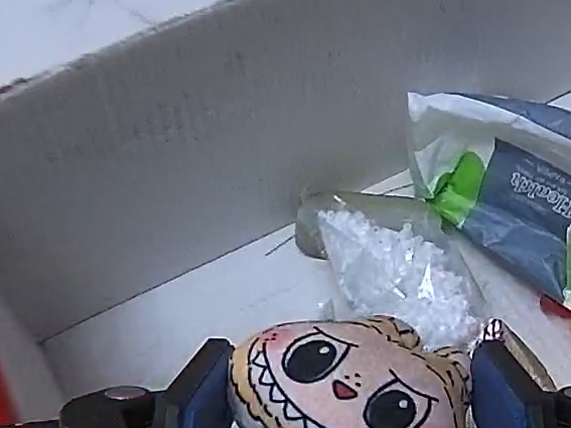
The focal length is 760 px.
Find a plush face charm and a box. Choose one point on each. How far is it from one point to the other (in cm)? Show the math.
Plush face charm: pixel (352, 408), depth ≈ 12.9 cm
Box: pixel (107, 207), depth ≈ 22.2 cm
Difference across the image ≈ 8.1 cm
Depth difference = 22.2 - 12.9 = 9.3 cm
Total distance = √(difference across the image² + depth difference²) = √(8.1² + 9.3²) = 12.3 cm
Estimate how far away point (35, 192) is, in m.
0.200
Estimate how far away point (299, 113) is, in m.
0.244
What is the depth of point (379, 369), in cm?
13.6
